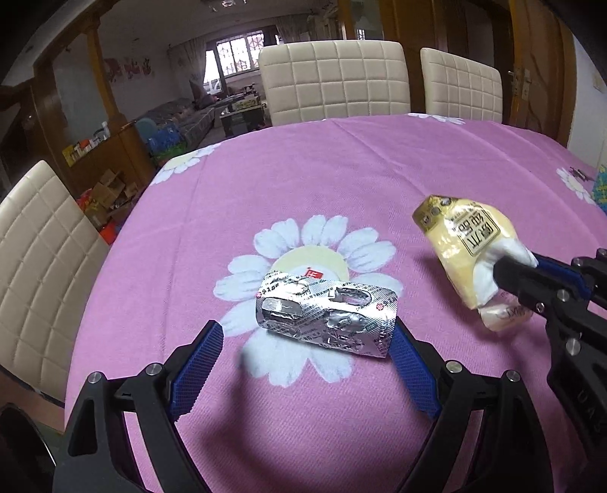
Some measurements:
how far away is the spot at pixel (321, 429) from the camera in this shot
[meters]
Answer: Close to 0.10 meters.
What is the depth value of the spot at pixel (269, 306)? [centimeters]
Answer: 13 centimeters from the camera.
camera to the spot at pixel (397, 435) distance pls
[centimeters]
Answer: Somewhere near 9 centimeters.
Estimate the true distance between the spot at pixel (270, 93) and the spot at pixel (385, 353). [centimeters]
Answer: About 60 centimeters apart.
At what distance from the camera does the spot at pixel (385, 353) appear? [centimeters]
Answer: Looks like 11 centimeters.
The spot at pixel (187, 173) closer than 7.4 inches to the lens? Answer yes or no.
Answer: No
